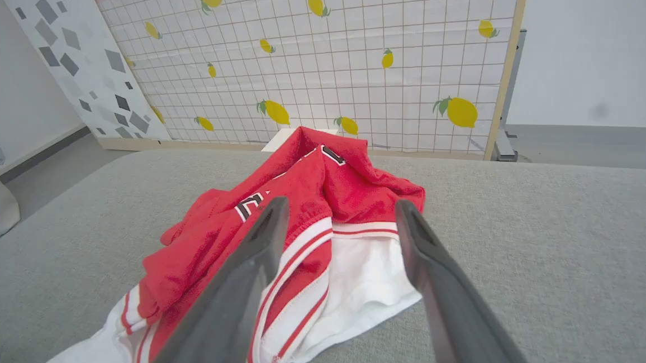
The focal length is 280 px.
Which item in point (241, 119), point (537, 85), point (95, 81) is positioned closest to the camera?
point (537, 85)

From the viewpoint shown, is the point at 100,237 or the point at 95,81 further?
the point at 95,81

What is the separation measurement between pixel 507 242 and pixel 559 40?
0.84 meters

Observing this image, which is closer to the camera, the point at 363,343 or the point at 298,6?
the point at 363,343

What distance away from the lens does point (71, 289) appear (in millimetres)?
261

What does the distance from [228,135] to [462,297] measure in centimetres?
116.6

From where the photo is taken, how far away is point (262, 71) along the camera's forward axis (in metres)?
0.90

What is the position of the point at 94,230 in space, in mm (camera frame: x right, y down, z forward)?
(-276, 59, 332)

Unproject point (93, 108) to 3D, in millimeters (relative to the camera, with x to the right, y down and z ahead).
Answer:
(-1085, -347, 1294)

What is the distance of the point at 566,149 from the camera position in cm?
88.6

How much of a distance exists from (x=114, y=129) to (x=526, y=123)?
176.4 cm

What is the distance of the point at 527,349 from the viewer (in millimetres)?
160

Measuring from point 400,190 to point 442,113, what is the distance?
2.020 ft

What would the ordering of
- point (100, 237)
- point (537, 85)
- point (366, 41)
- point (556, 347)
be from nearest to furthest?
point (556, 347), point (100, 237), point (366, 41), point (537, 85)

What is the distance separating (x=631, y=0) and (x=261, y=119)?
1.11 metres

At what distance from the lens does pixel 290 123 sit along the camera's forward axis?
98.5 centimetres

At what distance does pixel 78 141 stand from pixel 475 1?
2190 millimetres

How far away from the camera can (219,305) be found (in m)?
0.06

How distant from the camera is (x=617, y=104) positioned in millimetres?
767

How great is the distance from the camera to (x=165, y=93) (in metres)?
1.10

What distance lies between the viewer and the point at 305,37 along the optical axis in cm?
78.3

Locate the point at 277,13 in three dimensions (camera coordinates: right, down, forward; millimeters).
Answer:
(-127, -471, 766)

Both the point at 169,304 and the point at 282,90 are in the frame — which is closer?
the point at 169,304
